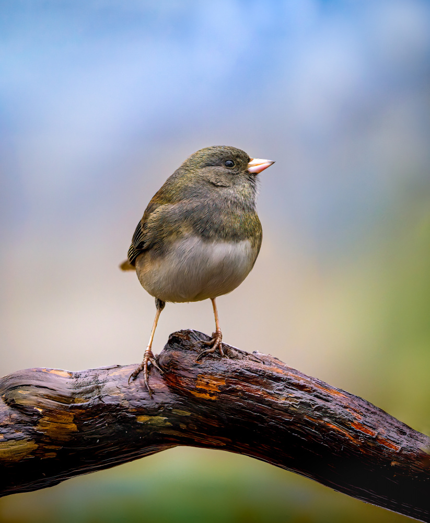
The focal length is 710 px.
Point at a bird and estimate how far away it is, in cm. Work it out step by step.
Position in the image: (199, 235)
Edge pixels: (144, 384), (232, 147)
Size in pixels = √((232 - 144)² + (384 - 147)²) = 253 px
Actual size ≈ 11.2 cm
Depth = focal length · actual size / size in pixels = 710 · 11.2 / 253 = 31.4 cm
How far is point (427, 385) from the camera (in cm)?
33.6
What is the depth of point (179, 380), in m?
0.30
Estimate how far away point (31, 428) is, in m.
0.29
